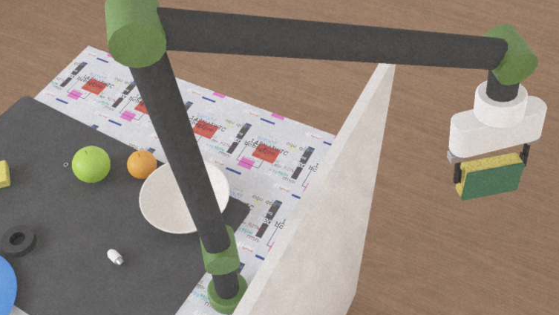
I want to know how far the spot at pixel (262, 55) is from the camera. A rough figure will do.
That's 0.7 m.
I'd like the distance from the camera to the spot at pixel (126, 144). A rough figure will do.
1.4 m from the camera.
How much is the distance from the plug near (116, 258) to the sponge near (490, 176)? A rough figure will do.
0.7 m or so.
